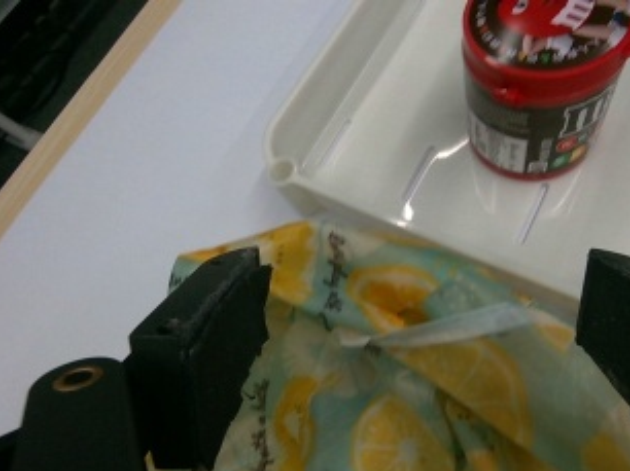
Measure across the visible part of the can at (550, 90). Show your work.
True size ≈ 5.7 cm
Endpoints: (466, 90), (612, 90)
Size in the image = 612 - 466 = 146 px
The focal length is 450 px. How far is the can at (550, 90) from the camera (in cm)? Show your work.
Depth = focal length × true size / size in the image = 450 × 5.7 / 146 = 17.6 cm
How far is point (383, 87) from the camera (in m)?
0.277
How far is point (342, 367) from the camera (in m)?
0.206
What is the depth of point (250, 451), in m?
0.152
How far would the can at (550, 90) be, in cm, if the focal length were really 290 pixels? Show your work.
Depth = focal length × true size / size in the image = 290 × 5.7 / 146 = 11.3 cm
